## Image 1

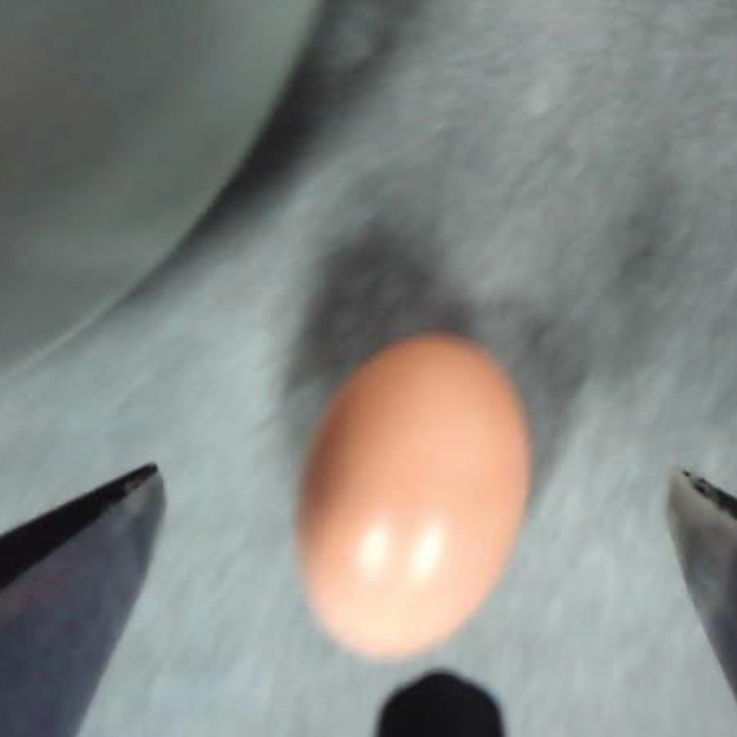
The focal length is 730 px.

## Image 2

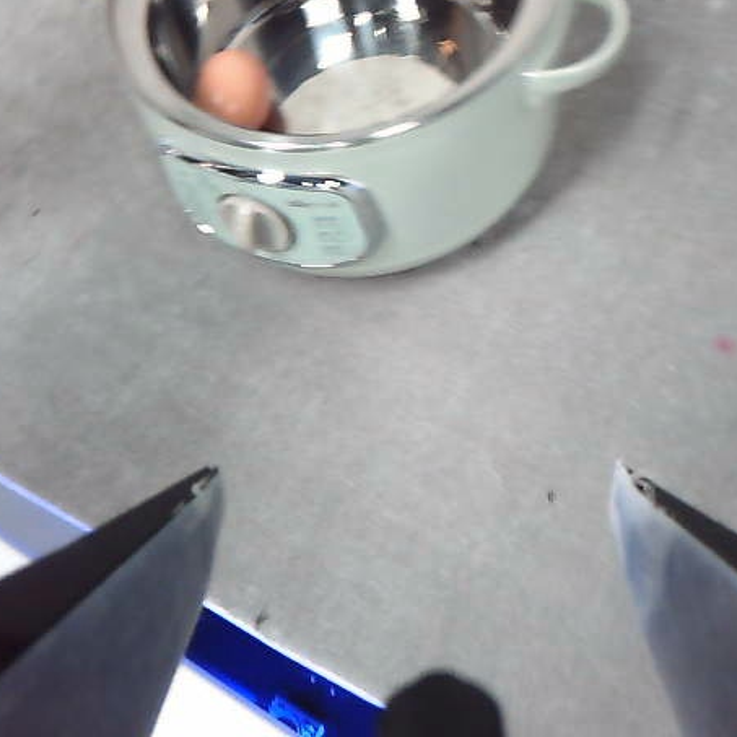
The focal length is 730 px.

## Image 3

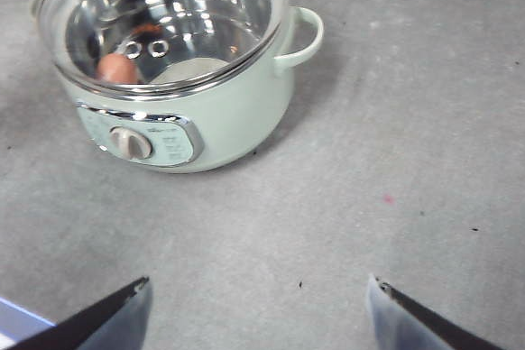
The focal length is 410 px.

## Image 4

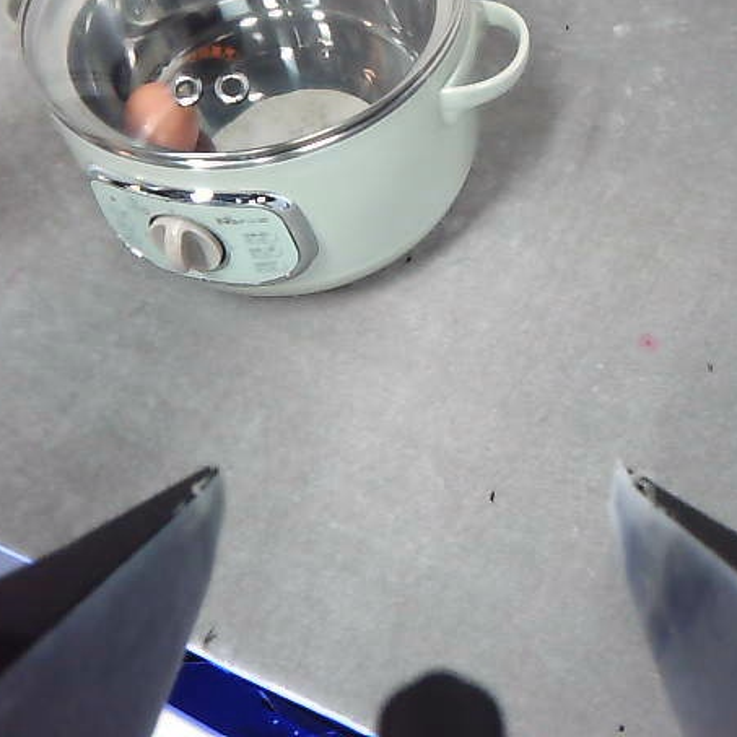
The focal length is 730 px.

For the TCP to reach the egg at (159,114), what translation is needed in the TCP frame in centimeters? 15.6 centimetres left, 4.2 centimetres up, 33.1 centimetres forward.
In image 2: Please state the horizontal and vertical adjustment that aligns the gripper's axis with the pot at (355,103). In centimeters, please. 4.8 centimetres left, 4.6 centimetres up.
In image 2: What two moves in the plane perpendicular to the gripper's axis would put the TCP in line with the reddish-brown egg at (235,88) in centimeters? 11.0 centimetres left, 5.7 centimetres up.
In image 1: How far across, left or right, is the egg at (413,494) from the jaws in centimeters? 0.3 centimetres left.
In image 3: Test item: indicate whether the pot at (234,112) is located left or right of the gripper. Left.
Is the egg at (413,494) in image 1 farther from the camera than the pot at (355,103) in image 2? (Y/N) N.
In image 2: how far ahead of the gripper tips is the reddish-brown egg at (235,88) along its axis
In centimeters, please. Around 32.5 centimetres.
